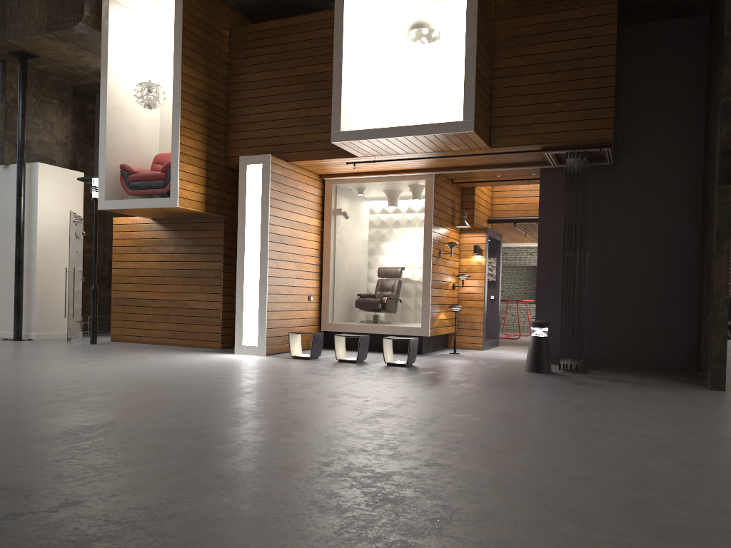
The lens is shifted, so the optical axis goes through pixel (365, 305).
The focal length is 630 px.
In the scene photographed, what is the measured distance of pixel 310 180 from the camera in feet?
35.4

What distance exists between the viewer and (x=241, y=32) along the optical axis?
10.4 meters

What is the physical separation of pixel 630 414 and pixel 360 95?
5971 millimetres

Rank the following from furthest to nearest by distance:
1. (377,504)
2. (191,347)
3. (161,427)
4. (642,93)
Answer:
1. (191,347)
2. (642,93)
3. (161,427)
4. (377,504)

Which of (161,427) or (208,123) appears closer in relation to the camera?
(161,427)

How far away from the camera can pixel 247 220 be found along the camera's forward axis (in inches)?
386

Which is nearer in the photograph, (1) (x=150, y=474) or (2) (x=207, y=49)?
(1) (x=150, y=474)

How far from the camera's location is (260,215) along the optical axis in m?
9.71

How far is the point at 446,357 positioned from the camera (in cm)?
1034

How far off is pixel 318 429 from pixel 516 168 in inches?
261

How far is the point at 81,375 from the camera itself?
6939 millimetres

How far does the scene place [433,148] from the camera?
29.1 feet

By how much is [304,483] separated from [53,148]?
461 inches

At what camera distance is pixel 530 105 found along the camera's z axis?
28.0 feet

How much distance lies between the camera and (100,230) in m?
13.7

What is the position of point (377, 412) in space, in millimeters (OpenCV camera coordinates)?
(98, 884, 5245)

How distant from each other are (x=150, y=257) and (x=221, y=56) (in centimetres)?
364

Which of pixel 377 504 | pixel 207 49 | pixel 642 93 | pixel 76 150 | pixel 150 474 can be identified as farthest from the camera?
pixel 76 150

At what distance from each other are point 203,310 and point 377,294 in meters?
3.30

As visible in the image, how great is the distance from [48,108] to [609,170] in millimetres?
10447

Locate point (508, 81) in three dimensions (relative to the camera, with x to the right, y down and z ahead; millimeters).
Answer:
(1961, -3069, 8663)

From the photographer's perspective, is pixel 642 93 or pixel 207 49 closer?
pixel 642 93

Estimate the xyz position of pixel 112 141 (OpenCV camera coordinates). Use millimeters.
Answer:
(-4075, -2642, 10182)
